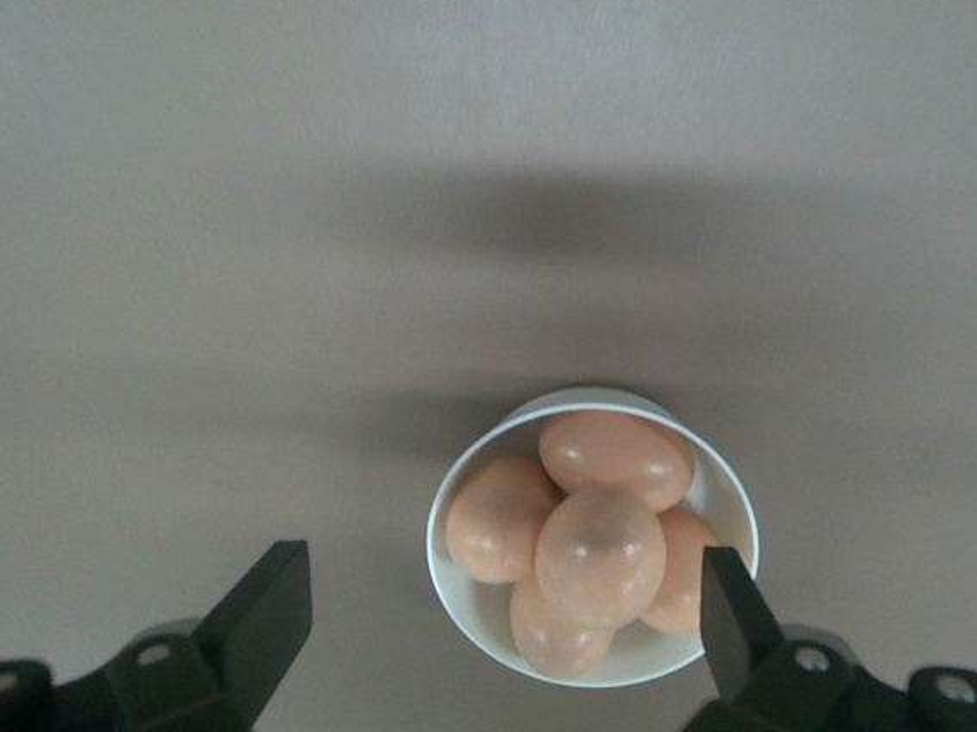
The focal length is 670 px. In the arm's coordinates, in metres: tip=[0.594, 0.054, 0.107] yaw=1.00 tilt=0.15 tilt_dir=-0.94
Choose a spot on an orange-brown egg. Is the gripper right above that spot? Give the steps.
Orange-brown egg: at (500, 508)
Where the gripper would land: (537, 414)
Gap right in the picture ≈ -0.012 m
Gap up in the picture ≈ -0.026 m
Picture right, in the arm's axes = (cos(yaw), sin(yaw)) = (cos(1.00), sin(1.00)) = (0.540, 0.841)
Picture up, in the arm's axes = (-sin(yaw), cos(yaw)) = (-0.841, 0.540)
Move = gap right × picture right + gap up × picture up = -0.012 × (0.540, 0.841) + (-0.026) × (-0.841, 0.540) = (0.015, -0.024) m
Goal = tip + move = (0.594, 0.054) + (0.015, -0.024) = (0.609, 0.030) m
Distance to move = √(0.015² + (-0.024)²) = 0.028 m
Lined up (within 0.02 m)? 0.028 ≥ 0.02, so no
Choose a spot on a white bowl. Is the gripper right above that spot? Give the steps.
White bowl: at (645, 653)
Where the gripper would land: (537, 414)
Gap right in the picture ≈ 0.041 m
Gap up in the picture ≈ -0.094 m
Picture right, in the arm's axes = (cos(yaw), sin(yaw)) = (cos(1.00), sin(1.00)) = (0.540, 0.841)
Picture up, in the arm's axes = (-sin(yaw), cos(yaw)) = (-0.841, 0.540)
Move = gap right × picture right + gap up × picture up = 0.041 × (0.540, 0.841) + (-0.094) × (-0.841, 0.540) = (0.101, -0.016) m
Goal = tip + move = (0.594, 0.054) + (0.101, -0.016) = (0.695, 0.038) m
Distance to move = √(0.101² + (-0.016)²) = 0.102 m
Lined up (within 0.02 m)? 0.102 ≥ 0.02, so no
